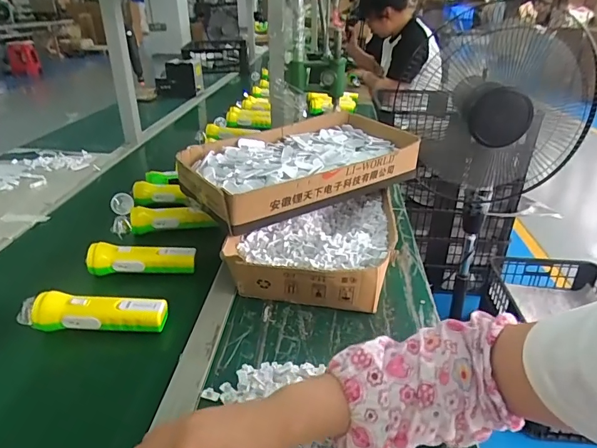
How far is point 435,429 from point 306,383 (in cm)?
12.8

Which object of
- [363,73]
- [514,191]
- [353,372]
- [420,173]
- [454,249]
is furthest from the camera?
[363,73]

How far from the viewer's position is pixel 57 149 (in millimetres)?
1173

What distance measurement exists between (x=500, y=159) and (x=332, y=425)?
1.518m

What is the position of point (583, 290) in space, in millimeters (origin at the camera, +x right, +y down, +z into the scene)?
(1080, 250, 1607)

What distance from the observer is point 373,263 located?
0.618 m

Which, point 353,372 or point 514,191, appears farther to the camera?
point 514,191

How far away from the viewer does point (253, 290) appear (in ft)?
2.040

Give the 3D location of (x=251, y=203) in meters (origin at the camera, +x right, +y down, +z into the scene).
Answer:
(-0.070, -0.030, 0.626)

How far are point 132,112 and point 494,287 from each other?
4.419ft

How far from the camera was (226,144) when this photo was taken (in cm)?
79.4

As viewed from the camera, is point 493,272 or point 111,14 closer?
point 111,14

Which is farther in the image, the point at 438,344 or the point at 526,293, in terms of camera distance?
the point at 526,293

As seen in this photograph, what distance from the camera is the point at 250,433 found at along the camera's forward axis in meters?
0.348

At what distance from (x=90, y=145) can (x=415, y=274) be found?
3.200 feet

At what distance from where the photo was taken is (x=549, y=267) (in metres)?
1.605

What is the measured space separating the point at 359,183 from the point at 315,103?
2.896 ft

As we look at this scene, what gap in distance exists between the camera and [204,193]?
0.678 metres

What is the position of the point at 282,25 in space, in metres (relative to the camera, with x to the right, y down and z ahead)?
(-0.040, -0.491, 1.051)

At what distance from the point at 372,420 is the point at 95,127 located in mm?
1166

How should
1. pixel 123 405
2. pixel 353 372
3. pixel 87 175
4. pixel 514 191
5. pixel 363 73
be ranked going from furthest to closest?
pixel 363 73
pixel 514 191
pixel 87 175
pixel 123 405
pixel 353 372

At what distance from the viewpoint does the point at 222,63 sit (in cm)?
246.1

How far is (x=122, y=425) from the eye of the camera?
593 millimetres
